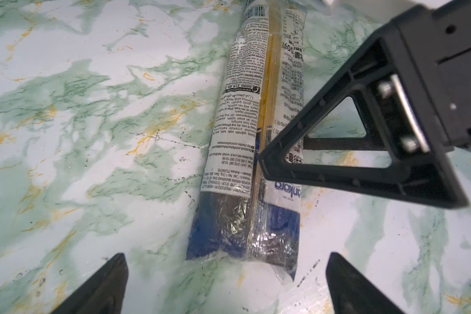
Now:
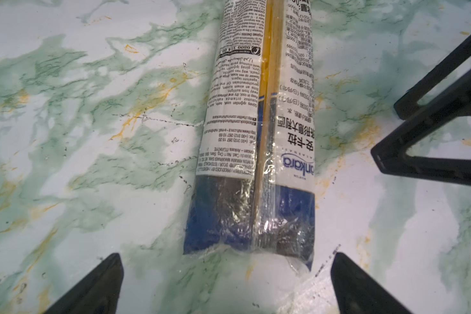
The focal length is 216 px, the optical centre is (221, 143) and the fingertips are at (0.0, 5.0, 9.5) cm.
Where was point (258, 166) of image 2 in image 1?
[254, 187]
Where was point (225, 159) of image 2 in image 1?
[227, 179]
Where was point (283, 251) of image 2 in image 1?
[271, 260]
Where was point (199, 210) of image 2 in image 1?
[202, 221]
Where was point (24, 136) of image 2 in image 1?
[51, 146]
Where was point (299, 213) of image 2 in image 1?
[286, 229]
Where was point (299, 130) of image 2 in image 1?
[289, 159]
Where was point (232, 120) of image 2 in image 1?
[234, 146]
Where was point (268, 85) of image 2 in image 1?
[264, 119]
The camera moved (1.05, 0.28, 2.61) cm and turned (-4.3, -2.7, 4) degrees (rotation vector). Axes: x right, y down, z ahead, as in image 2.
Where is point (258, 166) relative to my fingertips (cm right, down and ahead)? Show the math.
Same point in image 1: (254, 187)
Lens distortion: small
With the camera's turn undone = (254, 187) rotated by (4.3, 2.7, -4) degrees = (266, 168)
Parallax in x = 266 - 258 = 8 px, too small to triangulate
Estimated depth ≈ 13.2 cm
Right of the camera = (x - centre x) * depth / focal length = (258 - 221) * 13.2 / 216 = 2.3 cm
Down from the camera = (y - centre y) * depth / focal length = (166 - 143) * 13.2 / 216 = 1.4 cm
From the fingertips = (right, down, depth) - fingertips = (2.3, 1.4, 13.2) - (0.0, 5.0, 9.5) = (2.3, -3.6, 3.7) cm
Is that point where the fingertips would close? no
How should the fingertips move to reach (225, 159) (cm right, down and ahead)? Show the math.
Same point in image 1: (227, 179)
Lens distortion: small
With the camera's turn undone = (227, 179) rotated by (4.3, 2.7, -4) degrees = (239, 162)
Parallax in x = 239 - 225 = 14 px
Pixels from centre = 239 - 221 = 18 px
Depth = (focal length * move right - pixels from centre * move ahead) / parallax = (216 * 1.05 - 18 * 2.61) / 14 = (226.8 - 46.98) / 14 = 179.82 / 14 = 12.8 cm
Right of the camera = (x - centre x) * depth / focal length = (225 - 221) * 12.8 / 216 = 0.2 cm
Down from the camera = (y - centre y) * depth / focal length = (159 - 143) * 12.8 / 216 = 0.9 cm
From the fingertips = (right, down, depth) - fingertips = (0.2, 0.9, 12.8) - (0.0, 5.0, 9.5) = (0.2, -4.1, 3.3) cm
Is that point where the fingertips would close? no
